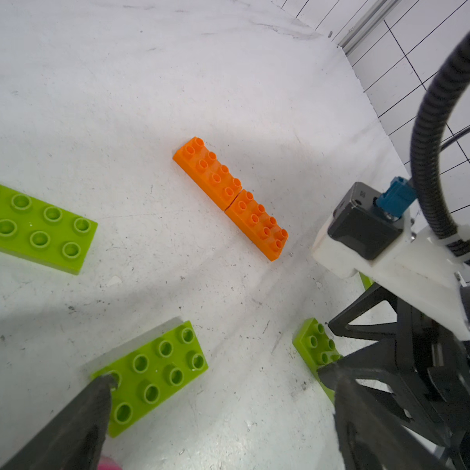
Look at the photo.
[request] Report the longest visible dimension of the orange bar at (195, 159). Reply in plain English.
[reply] The physical length of the orange bar at (195, 159) comes to roughly 0.06 metres.
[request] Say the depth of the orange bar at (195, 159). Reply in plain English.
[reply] The orange bar at (195, 159) sits 0.23 metres from the camera.
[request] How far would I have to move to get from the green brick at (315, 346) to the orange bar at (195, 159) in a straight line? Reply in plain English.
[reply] The orange bar at (195, 159) lies at a distance from the green brick at (315, 346) of about 0.18 metres.
